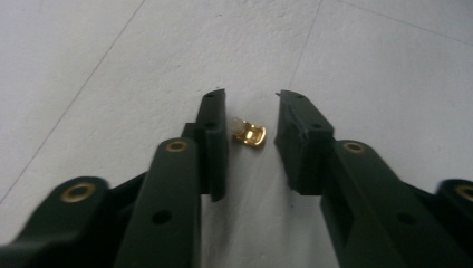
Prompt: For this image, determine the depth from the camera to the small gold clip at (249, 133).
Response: Roughly 10.6 cm from the viewpoint.

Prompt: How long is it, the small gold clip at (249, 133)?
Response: It's about 1.5 cm long.

